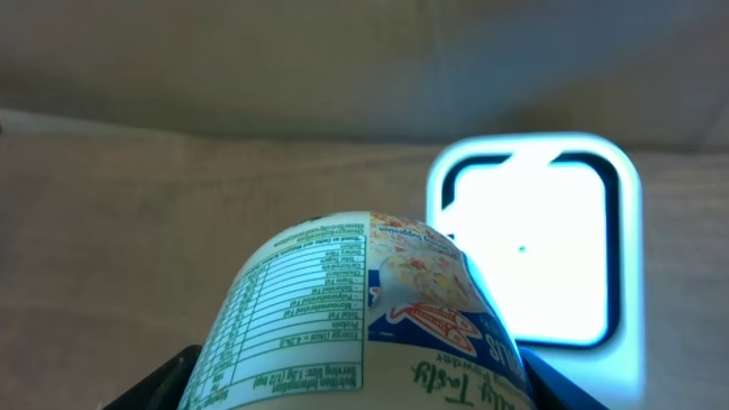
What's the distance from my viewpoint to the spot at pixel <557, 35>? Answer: ~203 millimetres
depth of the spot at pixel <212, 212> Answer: ~341 millimetres
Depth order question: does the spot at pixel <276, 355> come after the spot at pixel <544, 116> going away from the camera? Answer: no
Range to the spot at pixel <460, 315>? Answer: ~73 millimetres
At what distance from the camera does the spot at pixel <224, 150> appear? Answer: ~366 millimetres
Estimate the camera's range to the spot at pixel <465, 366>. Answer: ~64 millimetres
